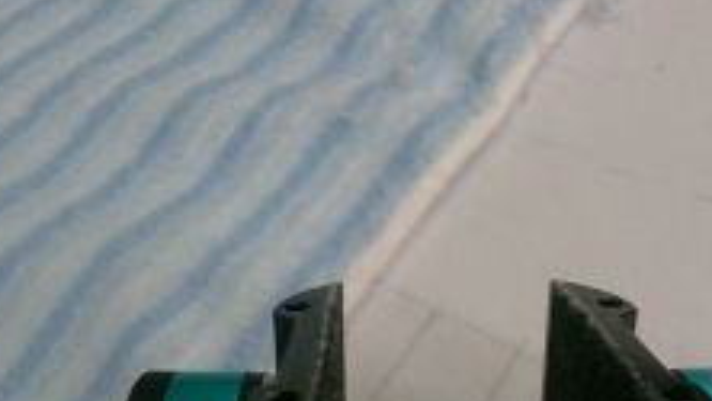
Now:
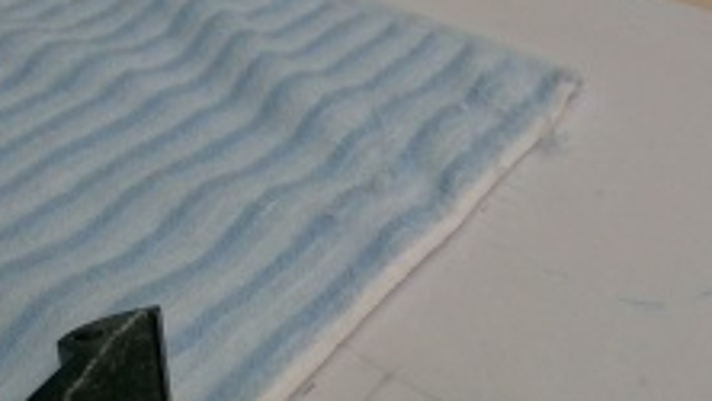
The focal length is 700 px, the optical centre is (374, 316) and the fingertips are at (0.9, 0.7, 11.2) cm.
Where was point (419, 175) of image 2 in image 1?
[447, 61]
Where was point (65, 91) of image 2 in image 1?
out of view
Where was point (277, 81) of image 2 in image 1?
out of view
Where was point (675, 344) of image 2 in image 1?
out of view
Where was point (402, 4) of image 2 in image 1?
out of view
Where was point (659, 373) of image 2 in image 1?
out of view
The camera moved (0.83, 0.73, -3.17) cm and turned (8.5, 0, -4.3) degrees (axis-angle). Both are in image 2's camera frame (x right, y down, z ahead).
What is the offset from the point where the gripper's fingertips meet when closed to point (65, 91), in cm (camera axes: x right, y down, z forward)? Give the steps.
In image 1: out of view, so can't triangulate
Depth ~ 26.3 cm
Right of the camera = (x - centre x) * depth / focal length = (65 - 374) * 26.3 / 700 = -11.6 cm
Down from the camera = (y - centre y) * depth / focal length = (91 - 316) * 26.3 / 700 = -8.5 cm
From the fingertips = (right, down, depth) - fingertips = (-11.6, -8.5, 26.3) - (0.9, 0.7, 11.2) = (-12.5, -9.2, 15.1) cm
Would the fingertips close on that exact spot? no
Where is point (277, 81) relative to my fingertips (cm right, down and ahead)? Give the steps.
In image 1: out of view, so can't triangulate
Depth ~ 27.2 cm
Right of the camera = (x - centre x) * depth / focal length = (277 - 374) * 27.2 / 700 = -3.8 cm
Down from the camera = (y - centre y) * depth / focal length = (81 - 316) * 27.2 / 700 = -9.1 cm
From the fingertips = (right, down, depth) - fingertips = (-3.8, -9.1, 27.2) - (0.9, 0.7, 11.2) = (-4.7, -9.8, 16.0) cm
Would the fingertips close on that exact spot? no
